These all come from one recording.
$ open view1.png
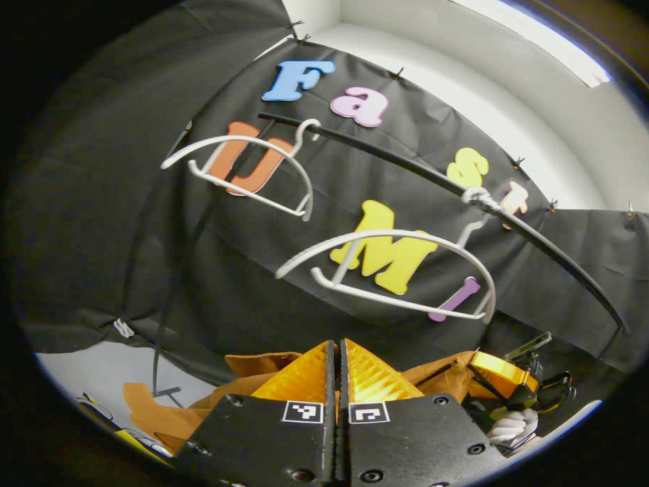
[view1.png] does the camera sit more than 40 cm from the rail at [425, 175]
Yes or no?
no
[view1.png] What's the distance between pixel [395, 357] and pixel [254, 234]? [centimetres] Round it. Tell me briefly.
About 81 cm, straight-line.
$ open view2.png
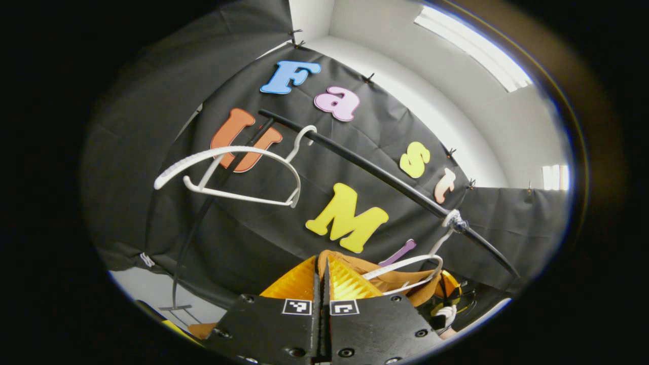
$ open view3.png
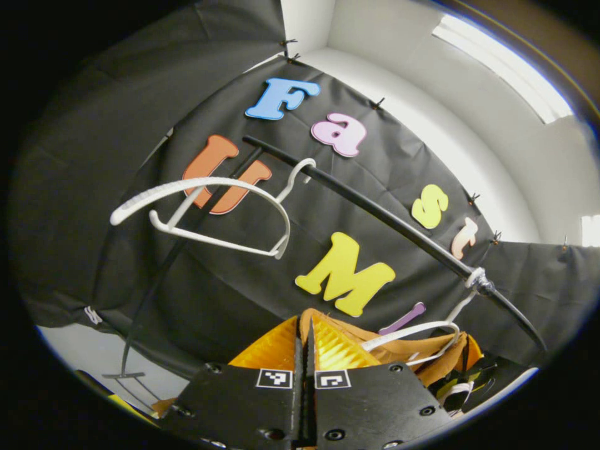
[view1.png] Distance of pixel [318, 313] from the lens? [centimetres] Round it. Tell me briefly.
79 cm from the camera.
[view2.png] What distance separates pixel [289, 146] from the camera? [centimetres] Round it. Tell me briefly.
66 cm.
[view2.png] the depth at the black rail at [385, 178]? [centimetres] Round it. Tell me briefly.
Estimated at 21 cm.
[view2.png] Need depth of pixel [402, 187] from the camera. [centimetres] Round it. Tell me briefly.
Pixel [402, 187] sits about 20 cm away.
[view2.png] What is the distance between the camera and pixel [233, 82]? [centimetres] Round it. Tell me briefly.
I'd estimate 55 cm.
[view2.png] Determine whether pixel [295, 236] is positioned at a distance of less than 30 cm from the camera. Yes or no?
no
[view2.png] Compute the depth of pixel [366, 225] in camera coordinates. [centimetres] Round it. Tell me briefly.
Roughly 70 cm from the viewpoint.
